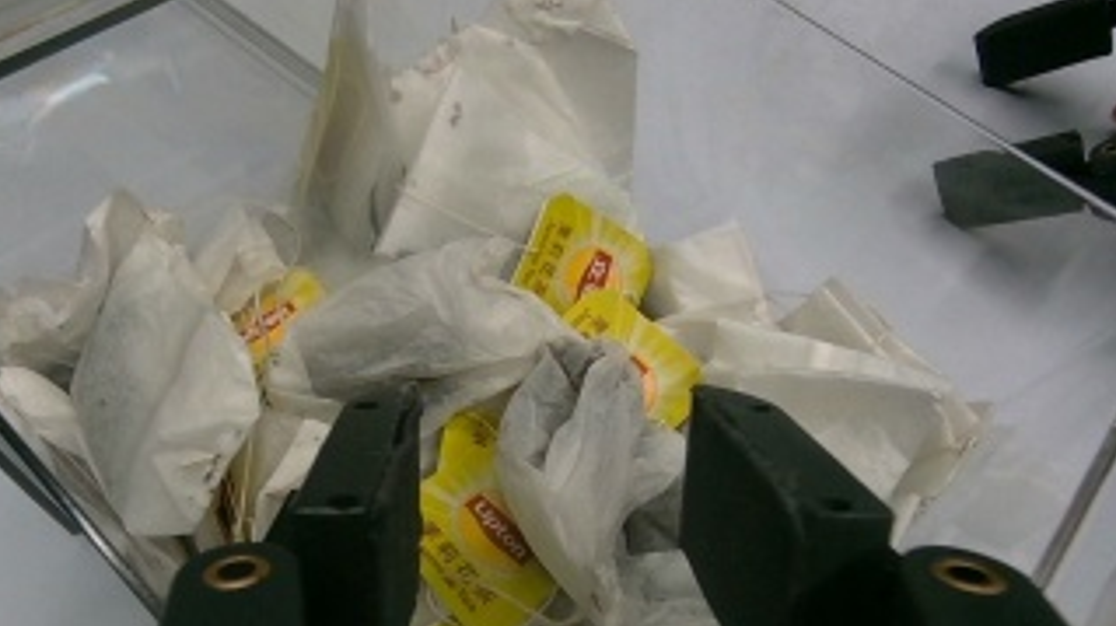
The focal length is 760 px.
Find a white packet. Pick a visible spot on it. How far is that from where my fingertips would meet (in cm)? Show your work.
Where the fingertips would meet: at (544, 453), depth ~ 11.4 cm
White packet: at (162, 379), depth ~ 13.3 cm
Ahead = object depth - fingertip depth = 13.3 - 11.4 = 1.9 cm
Right of the fingertips ~ -6.5 cm
Down from the fingertips ~ -1.2 cm
Total distance = sqrt(ahead**2 + right**2 + down**2) = sqrt(1.9**2 + (-6.5)**2 + (-1.2)**2) = 6.9 cm
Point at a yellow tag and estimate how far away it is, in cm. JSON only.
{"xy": [585, 253], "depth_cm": 16.5}
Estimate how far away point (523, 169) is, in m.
0.160
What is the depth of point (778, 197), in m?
0.260
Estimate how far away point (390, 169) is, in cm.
15.3
